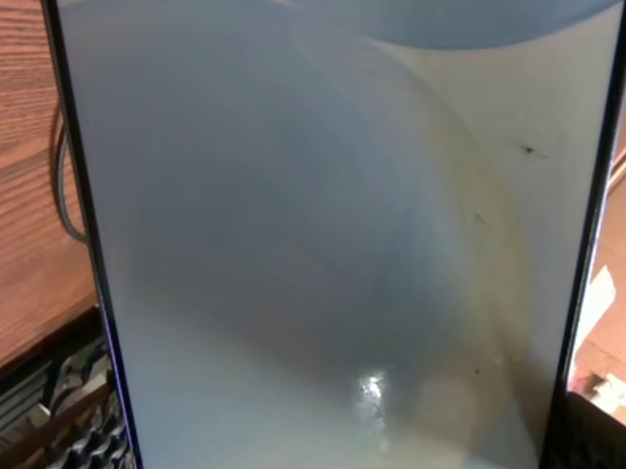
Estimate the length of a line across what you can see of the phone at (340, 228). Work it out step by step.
Actual size ≈ 7.4 cm
Endpoints: (87, 228), (596, 228)
Size in the image = 596 - 87 = 509 px
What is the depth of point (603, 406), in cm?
98.4
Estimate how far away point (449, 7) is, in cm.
6.4
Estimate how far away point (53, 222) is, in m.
0.334
